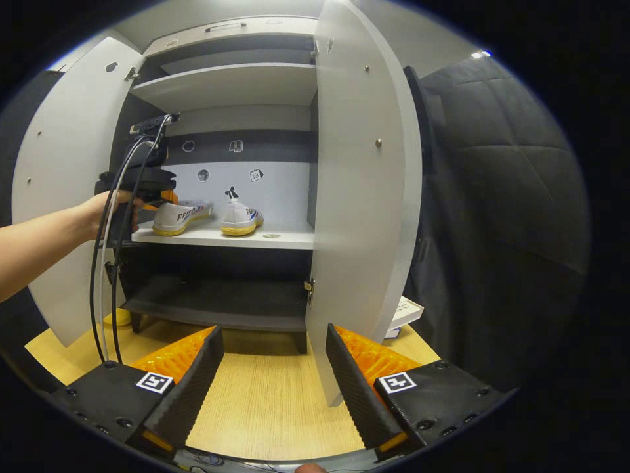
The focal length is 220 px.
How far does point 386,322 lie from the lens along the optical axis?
0.147 meters

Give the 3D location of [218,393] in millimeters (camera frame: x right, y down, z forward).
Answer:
(-164, 343, 258)

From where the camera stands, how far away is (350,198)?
0.212m

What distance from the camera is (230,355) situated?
383mm

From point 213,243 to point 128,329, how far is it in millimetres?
403

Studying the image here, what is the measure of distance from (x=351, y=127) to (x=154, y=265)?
25.36 inches

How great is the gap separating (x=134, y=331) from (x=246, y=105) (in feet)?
2.699

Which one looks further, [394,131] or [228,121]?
[228,121]

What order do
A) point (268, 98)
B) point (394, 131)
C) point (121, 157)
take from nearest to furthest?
point (394, 131) < point (121, 157) < point (268, 98)

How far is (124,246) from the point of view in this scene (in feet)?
1.108

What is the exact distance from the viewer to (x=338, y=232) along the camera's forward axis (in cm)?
24.7

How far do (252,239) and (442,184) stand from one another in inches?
36.04

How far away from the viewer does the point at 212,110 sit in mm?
494

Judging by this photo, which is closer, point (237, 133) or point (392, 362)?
point (392, 362)

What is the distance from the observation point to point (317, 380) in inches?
13.67

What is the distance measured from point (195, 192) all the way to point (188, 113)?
32.0cm

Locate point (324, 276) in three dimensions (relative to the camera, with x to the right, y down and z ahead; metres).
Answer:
(0.015, 0.065, 0.298)

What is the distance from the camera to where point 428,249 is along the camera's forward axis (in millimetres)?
987

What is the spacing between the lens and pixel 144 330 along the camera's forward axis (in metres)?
0.361

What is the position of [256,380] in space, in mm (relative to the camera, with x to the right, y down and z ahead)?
(-101, 336, 320)

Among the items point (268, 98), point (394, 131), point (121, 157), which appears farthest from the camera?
point (268, 98)

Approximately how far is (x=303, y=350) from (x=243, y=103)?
80.1 centimetres

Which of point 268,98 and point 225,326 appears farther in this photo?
point 268,98
